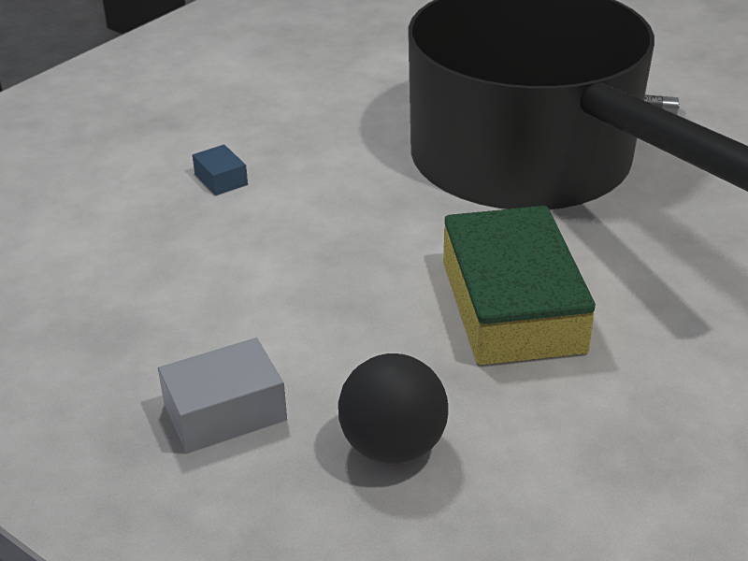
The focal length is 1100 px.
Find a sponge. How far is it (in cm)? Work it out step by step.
Pixel: (516, 285)
Edge pixels: (453, 291), (582, 277)
Apparent size = √((582 − 453)² + (291 − 277)²) = 130 px
True size ≈ 8.0 cm
Depth = focal length × true size / apparent size = 1100 × 8.0 / 130 = 67.7 cm
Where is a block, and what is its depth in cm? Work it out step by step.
Pixel: (220, 169)
Edge pixels: (197, 177), (242, 162)
Apparent size = √((242 − 197)² + (177 − 162)²) = 47 px
True size ≈ 3.5 cm
Depth = focal length × true size / apparent size = 1100 × 3.5 / 47 = 81.9 cm
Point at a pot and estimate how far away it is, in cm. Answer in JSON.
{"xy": [542, 124], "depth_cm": 71.2}
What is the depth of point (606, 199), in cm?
76.5
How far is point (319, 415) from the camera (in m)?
0.600
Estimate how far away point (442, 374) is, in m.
0.625
